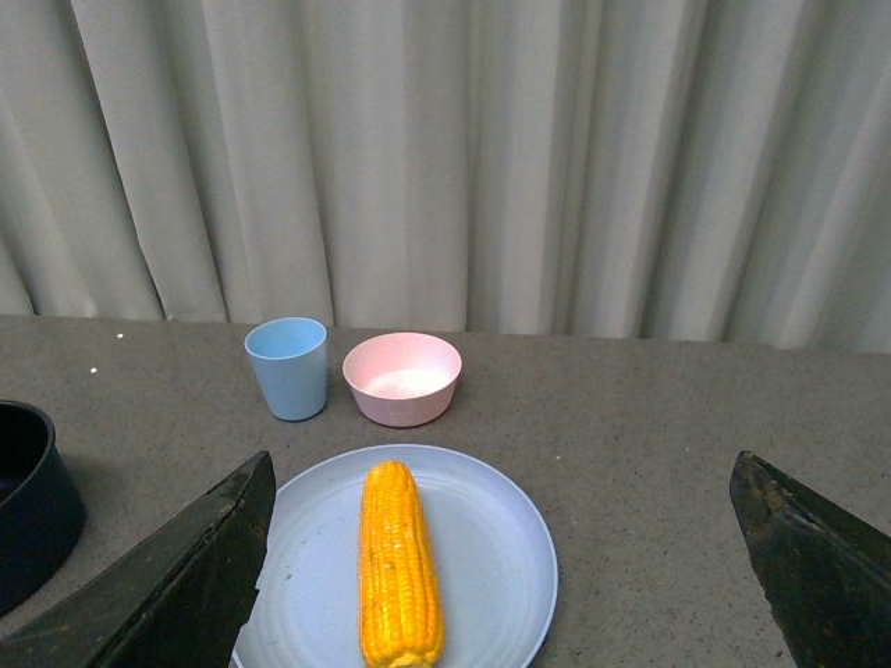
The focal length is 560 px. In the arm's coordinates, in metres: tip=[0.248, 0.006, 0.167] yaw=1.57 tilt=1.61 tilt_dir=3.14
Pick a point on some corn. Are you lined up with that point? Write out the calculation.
Corn: at (400, 611)
Going straight down, the gripper lands: below the image
Error right in the image ≈ -0.041 m
Error up in the image ≈ 0.136 m
Image right, in the arm's axes = (cos(yaw), sin(yaw)) = (cos(1.57), sin(1.57)) = (0.001, 1.000)
Image up, in the arm's axes = (-sin(yaw), cos(yaw)) = (-1.000, 0.001)
Move = error right × image right + error up × image up = -0.041 × (0.001, 1.000) + 0.136 × (-1.000, 0.001) = (-0.136, -0.041) m
Target = tip + move = (0.248, 0.006) + (-0.136, -0.041) = (0.112, -0.035) m
Length of the move = √((-0.136)² + (-0.041)²) = 0.142 m
Lined up (within 0.02 m)? 0.142 ≥ 0.02, so no
